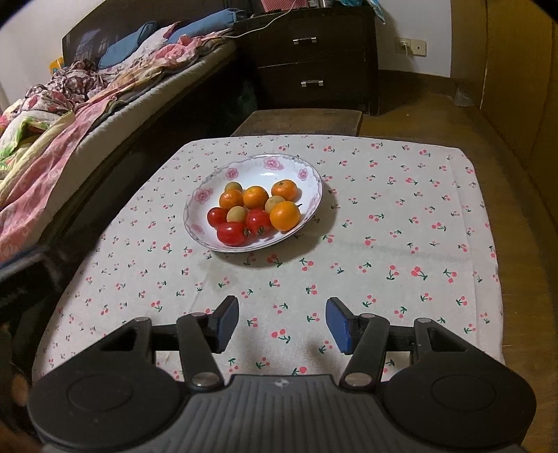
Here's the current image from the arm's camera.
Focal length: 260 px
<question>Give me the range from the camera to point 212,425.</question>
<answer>about 4.1 centimetres</answer>
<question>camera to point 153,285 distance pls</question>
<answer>about 30.7 centimetres</answer>
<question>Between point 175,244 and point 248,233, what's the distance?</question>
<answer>about 11.9 centimetres</answer>
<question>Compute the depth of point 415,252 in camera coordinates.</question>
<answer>about 26.1 centimetres</answer>
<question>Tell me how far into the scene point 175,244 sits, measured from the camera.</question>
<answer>about 34.5 centimetres</answer>
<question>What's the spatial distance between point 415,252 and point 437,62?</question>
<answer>about 138.4 centimetres</answer>
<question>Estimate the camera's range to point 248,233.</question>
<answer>about 30.0 centimetres</answer>
